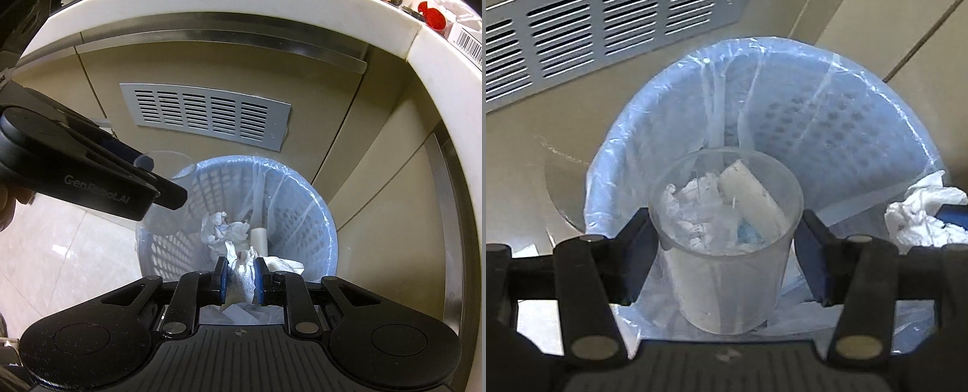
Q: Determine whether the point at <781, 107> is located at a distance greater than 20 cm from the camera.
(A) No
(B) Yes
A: (B) Yes
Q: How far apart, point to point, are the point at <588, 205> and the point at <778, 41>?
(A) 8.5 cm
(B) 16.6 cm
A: (B) 16.6 cm
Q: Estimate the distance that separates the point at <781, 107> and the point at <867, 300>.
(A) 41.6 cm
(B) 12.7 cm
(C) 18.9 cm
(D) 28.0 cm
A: (D) 28.0 cm
